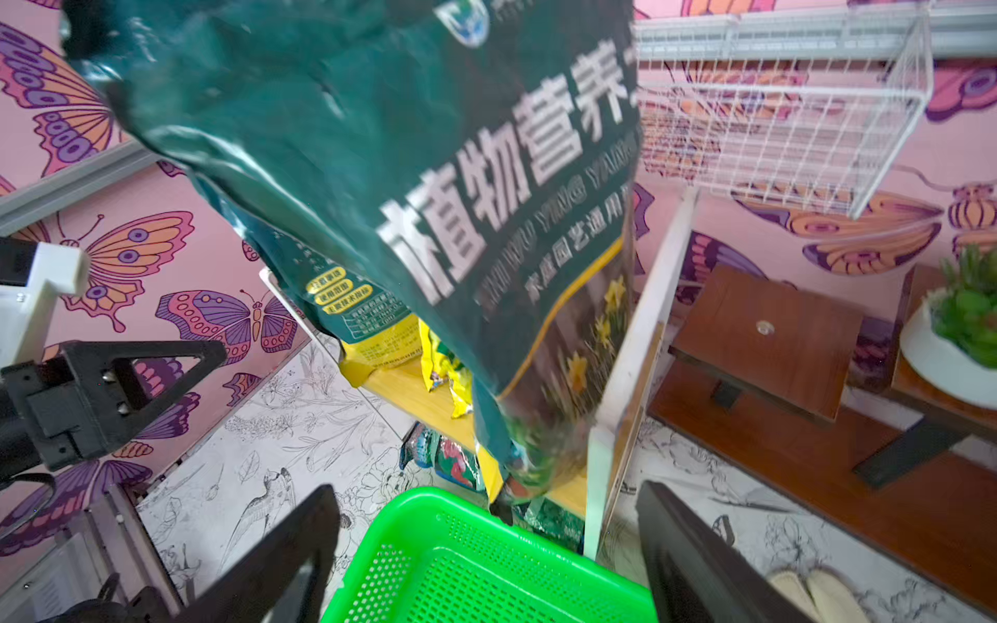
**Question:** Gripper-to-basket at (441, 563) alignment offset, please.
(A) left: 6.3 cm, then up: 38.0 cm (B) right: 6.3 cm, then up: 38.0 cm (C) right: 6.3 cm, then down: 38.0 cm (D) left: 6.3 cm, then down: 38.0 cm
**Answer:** D

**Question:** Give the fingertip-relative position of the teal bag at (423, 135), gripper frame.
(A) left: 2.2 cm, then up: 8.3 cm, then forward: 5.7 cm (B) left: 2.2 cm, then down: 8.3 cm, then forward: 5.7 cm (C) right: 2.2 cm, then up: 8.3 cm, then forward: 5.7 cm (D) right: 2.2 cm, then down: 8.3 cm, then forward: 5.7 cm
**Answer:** A

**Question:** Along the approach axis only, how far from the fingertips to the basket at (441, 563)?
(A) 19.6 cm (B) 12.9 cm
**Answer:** A

